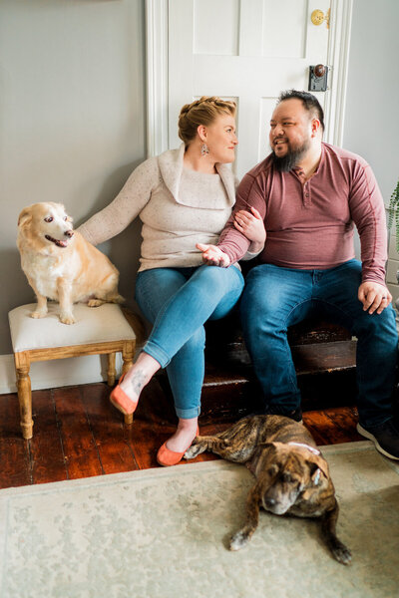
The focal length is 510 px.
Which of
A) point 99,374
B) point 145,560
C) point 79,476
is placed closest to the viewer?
point 145,560

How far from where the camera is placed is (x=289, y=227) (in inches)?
83.4

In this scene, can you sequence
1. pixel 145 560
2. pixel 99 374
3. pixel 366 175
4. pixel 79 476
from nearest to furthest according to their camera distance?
pixel 145 560
pixel 79 476
pixel 366 175
pixel 99 374

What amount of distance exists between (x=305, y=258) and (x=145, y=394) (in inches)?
37.4

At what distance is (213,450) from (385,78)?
199 cm

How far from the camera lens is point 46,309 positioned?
6.61ft

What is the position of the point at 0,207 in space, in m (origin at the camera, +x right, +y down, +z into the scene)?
(-0.83, -0.38, 2.12)

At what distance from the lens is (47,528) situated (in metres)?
1.49

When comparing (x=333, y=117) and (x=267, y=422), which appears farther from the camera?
(x=333, y=117)

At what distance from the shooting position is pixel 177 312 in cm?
171

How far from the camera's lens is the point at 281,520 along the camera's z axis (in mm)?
1539

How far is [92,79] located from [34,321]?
1.03m

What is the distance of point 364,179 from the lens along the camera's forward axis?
2.05m

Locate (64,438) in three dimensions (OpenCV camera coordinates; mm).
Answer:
(-528, 544, 1976)

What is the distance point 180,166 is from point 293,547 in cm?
145

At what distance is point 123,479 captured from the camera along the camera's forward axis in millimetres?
1708

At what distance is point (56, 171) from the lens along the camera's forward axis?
2.15m

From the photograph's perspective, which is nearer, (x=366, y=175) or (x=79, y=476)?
(x=79, y=476)

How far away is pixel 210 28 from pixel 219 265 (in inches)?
43.2

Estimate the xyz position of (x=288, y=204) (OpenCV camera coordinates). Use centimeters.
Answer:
(37, -39, 210)

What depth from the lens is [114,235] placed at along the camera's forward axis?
2.21 meters

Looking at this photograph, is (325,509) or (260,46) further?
(260,46)

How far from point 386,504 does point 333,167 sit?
1.28m
